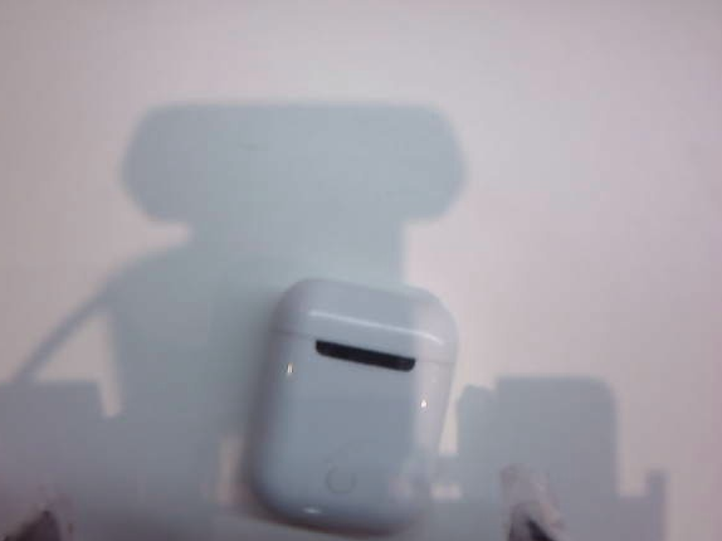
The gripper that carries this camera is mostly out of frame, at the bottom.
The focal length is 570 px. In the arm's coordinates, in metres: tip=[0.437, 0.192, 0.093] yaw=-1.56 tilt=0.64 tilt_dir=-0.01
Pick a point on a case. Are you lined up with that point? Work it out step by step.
Case: at (354, 403)
Where the gripper would land if lowered vertically: (292, 485)
Gap right in the image ≈ 0.012 m
Gap up in the image ≈ 0.018 m
Image right, in the arm's axes = (cos(yaw), sin(yaw)) = (cos(-1.56), sin(-1.56)) = (0.011, -1.000)
Image up, in the arm's axes = (-sin(yaw), cos(yaw)) = (1.000, 0.011)
Move = gap right × image right + gap up × image up = 0.012 × (0.011, -1.000) + 0.018 × (1.000, 0.011) = (0.018, -0.012) m
Target = tip + move = (0.437, 0.192) + (0.018, -0.012) = (0.455, 0.180) m
Length of the move = √(0.018² + (-0.012)²) = 0.022 m
Lined up (within 0.02 m)? 0.022 ≥ 0.02, so no
